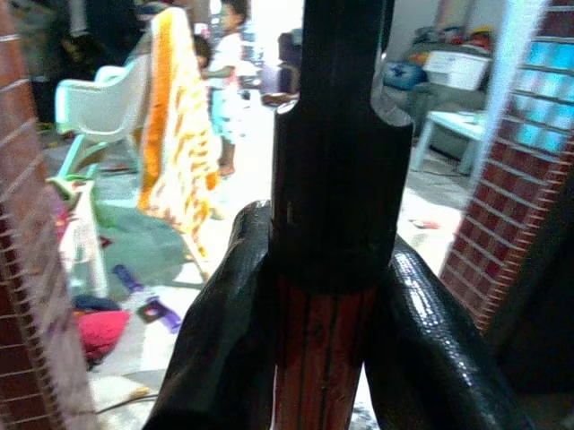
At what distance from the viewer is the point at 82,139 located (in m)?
1.050

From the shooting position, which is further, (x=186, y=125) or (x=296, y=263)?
(x=186, y=125)

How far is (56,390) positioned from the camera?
0.539m

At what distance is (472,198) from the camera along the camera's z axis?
0.867m

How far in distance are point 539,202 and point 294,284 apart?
811 millimetres

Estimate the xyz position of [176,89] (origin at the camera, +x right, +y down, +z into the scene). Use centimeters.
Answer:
(-32.9, -36.7, 106.8)

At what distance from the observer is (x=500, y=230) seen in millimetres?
794

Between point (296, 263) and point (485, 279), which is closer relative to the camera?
point (296, 263)

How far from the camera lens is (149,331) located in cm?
107.9

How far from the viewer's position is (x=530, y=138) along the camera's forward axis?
2.363ft

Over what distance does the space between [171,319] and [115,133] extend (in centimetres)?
58.2

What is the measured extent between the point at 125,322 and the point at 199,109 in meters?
0.708

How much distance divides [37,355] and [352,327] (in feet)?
1.880

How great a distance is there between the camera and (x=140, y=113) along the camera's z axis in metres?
1.040

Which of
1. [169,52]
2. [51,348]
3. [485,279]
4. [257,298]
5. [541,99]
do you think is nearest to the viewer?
[257,298]

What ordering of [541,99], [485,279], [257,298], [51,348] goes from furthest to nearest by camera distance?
[485,279]
[541,99]
[51,348]
[257,298]

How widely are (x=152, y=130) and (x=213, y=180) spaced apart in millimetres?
365

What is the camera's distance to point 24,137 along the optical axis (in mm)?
467

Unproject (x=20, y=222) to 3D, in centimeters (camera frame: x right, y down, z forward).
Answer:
(-32.4, 1.0, 44.0)

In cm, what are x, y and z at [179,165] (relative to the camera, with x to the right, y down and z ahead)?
(-34.1, -15.3, 114.3)

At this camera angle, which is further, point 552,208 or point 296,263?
point 552,208

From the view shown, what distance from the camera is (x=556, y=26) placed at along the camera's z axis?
2.179 ft

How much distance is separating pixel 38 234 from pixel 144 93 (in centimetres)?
64.5
